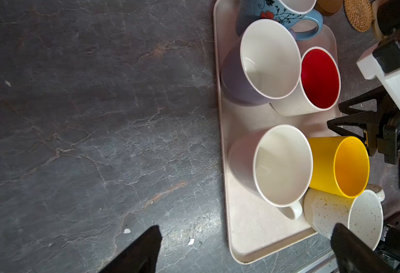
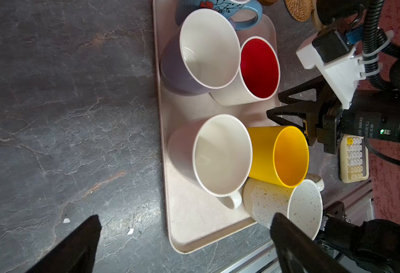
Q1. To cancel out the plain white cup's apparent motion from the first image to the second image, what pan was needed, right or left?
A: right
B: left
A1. B

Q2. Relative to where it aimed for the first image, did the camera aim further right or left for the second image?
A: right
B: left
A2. A

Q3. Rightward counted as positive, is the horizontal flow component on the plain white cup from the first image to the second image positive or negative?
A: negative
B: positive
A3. A

